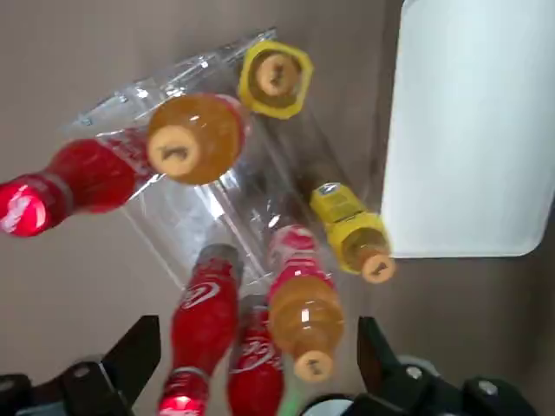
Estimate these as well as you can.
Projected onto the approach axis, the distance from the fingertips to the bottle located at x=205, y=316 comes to 9 centimetres.
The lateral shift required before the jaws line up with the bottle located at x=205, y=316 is 5 centimetres to the left.
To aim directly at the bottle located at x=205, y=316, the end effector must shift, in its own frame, down.
